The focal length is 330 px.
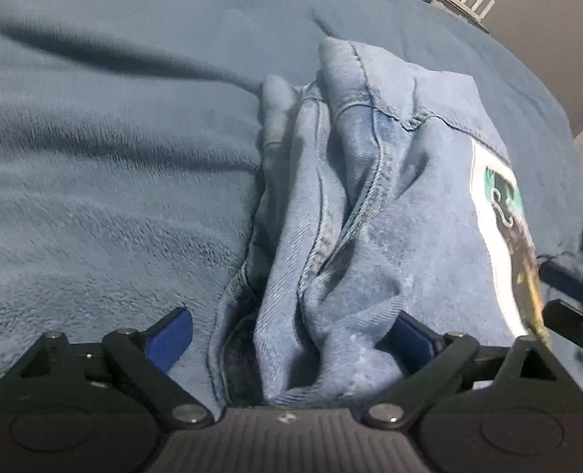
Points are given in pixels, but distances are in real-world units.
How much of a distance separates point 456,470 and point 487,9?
2.236m

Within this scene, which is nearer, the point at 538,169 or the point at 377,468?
the point at 377,468

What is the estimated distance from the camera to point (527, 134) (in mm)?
599

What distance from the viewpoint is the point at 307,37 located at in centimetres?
37.4

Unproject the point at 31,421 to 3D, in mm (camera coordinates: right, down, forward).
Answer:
(-55, 39, 46)

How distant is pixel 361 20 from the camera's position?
1.628ft

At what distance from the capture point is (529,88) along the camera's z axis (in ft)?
2.550

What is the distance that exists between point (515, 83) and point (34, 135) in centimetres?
108.7

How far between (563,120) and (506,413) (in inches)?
48.00

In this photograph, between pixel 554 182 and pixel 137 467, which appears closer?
pixel 137 467

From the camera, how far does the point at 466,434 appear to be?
0.166 feet

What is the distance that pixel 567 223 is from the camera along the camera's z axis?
47.5cm

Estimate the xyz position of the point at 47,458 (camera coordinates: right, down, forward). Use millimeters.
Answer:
(-45, 41, 39)

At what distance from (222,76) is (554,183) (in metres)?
0.661

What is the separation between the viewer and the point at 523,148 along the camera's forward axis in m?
0.543

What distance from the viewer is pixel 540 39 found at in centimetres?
143.1

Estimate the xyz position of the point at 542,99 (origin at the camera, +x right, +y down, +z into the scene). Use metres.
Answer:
(0.815, -0.446, 0.789)

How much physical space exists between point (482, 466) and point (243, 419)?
0.049 metres

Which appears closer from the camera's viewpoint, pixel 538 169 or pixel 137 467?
pixel 137 467

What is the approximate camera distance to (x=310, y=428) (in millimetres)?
60
